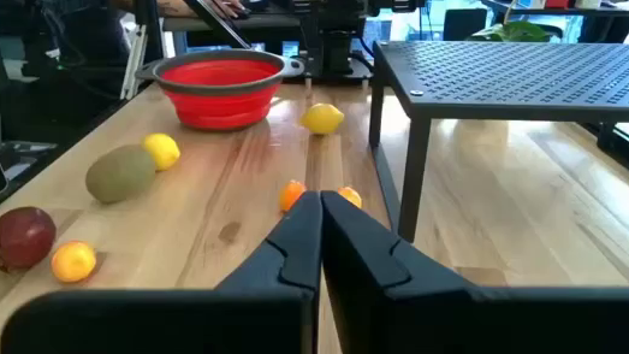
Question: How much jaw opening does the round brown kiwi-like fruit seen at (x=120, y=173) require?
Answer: 0.070 meters

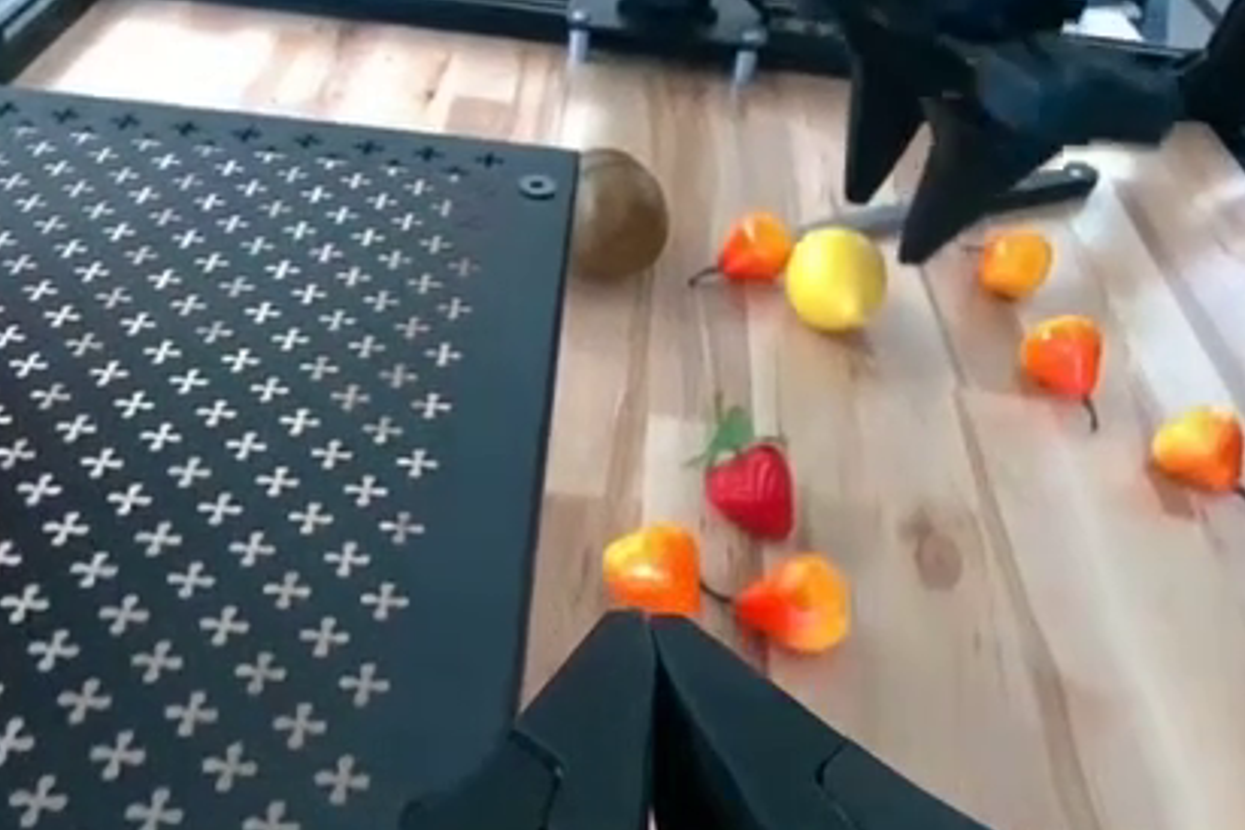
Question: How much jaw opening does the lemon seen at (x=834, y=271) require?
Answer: 0.044 meters

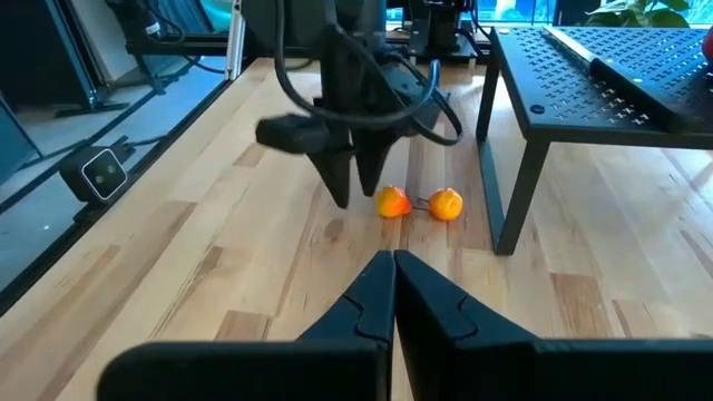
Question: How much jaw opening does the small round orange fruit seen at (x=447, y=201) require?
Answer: 0.031 meters

